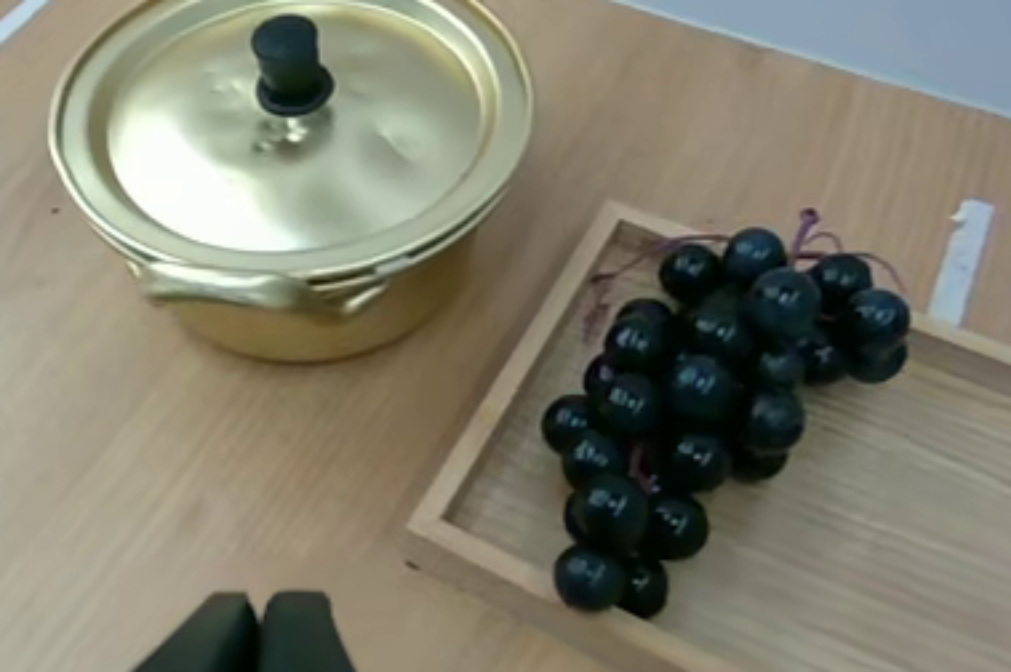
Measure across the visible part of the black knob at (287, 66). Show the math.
True size ≈ 3.3 cm
Edges: (272, 17), (303, 114)
Size in pixels = sqrt((303 - 272)^2 + (114 - 17)^2) = 102 px
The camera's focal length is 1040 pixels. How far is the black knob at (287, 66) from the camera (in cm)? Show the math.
Depth = focal length * true size / size in pixels = 1040 * 3.3 / 102 = 33.6 cm
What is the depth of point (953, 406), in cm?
35.5
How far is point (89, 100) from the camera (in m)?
0.372
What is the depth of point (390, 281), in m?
0.337
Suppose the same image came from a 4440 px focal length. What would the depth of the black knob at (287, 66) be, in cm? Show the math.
Depth = focal length * true size / size in pixels = 4440 * 3.3 / 102 = 143.6 cm
